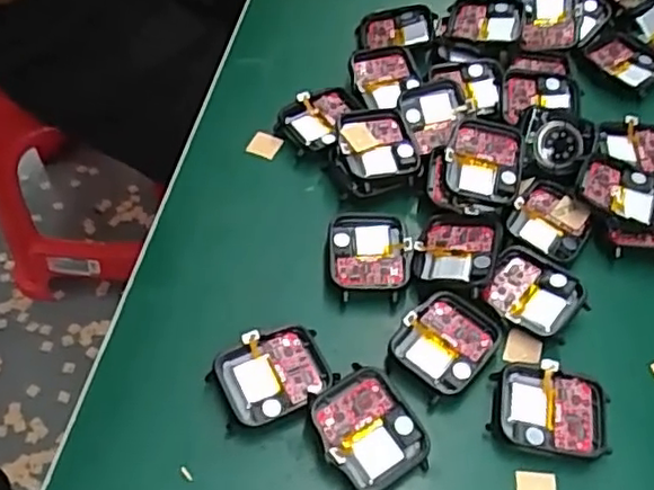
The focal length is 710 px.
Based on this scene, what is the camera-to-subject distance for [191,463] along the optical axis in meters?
0.28

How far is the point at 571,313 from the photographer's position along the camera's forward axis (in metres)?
0.31

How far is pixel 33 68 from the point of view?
0.73 metres

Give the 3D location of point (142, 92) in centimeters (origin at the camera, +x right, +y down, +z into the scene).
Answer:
(-19.0, -15.7, 73.5)

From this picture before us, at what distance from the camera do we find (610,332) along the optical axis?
1.025 ft

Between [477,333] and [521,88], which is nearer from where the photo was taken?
[477,333]

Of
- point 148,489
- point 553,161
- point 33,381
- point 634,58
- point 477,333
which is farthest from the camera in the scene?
point 33,381

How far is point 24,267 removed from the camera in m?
1.07

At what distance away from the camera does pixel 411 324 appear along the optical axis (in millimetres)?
306

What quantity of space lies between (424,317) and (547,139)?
0.12 m

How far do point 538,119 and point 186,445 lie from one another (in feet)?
0.75

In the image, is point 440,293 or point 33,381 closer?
point 440,293

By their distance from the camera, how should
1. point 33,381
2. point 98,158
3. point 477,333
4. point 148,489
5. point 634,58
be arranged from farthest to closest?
point 98,158
point 33,381
point 634,58
point 477,333
point 148,489

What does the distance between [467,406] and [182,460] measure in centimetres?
11.6

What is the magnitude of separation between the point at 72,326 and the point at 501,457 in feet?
3.12

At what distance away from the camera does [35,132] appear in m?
0.88

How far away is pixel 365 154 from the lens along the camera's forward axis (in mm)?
352

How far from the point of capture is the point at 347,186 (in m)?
0.35

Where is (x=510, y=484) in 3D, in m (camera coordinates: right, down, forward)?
(0.072, 0.094, 0.276)

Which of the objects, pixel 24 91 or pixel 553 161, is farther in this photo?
pixel 24 91

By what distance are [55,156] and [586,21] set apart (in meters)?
1.05

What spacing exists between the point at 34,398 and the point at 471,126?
885 millimetres

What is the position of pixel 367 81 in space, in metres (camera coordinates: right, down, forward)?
(0.022, -0.091, 0.394)
